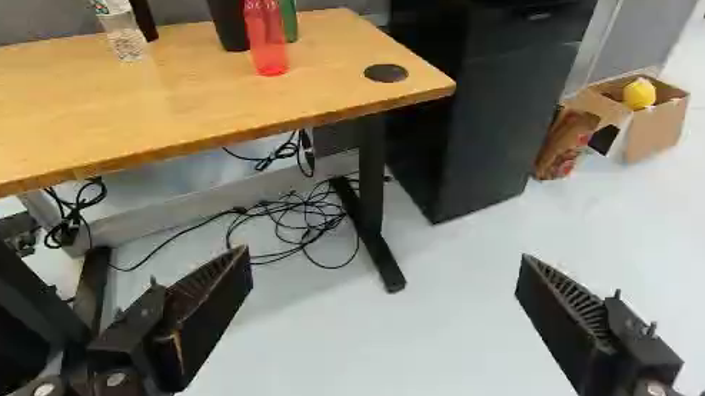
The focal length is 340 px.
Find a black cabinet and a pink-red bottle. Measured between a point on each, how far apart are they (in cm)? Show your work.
Black cabinet: at (486, 97), depth ≈ 105.8 cm
Pink-red bottle: at (266, 42), depth ≈ 66.5 cm
Offset across the image ≈ 55.0 cm
Depth offset = 105.8 - 66.5 = 39.3 cm
Total distance = √(offset across the image² + depth offset²) = √(55.0² + 39.3²) = 67.6 cm
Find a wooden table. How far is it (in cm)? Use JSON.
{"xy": [200, 116], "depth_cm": 58.2}
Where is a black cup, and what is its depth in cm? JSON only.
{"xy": [220, 6], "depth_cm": 73.8}
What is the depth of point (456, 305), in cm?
109.5
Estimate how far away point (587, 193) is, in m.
1.538
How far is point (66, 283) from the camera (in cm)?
111.4
